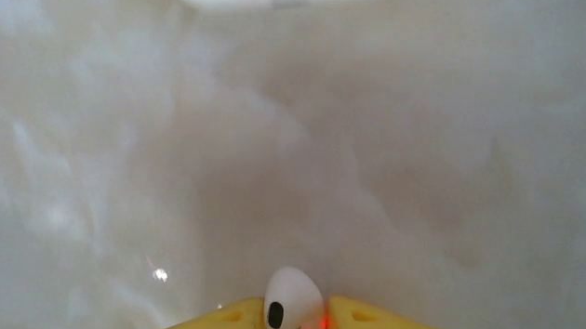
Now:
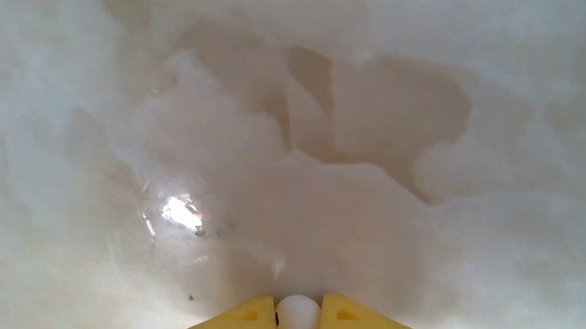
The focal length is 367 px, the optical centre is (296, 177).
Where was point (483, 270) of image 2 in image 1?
out of view
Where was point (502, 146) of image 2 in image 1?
out of view
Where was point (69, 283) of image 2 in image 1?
out of view
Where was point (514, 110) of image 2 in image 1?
out of view
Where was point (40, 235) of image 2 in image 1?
out of view
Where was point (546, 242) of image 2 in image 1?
out of view
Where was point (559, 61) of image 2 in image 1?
out of view
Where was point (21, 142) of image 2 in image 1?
out of view
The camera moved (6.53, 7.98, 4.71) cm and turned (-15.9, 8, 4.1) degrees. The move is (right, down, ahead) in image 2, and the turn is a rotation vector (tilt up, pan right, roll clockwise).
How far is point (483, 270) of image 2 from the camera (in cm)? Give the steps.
In image 1: out of view, so can't triangulate
Depth by eye ~ 9.0 cm
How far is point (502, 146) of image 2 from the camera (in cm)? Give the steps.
In image 1: out of view, so can't triangulate
Depth by eye ~ 7.8 cm
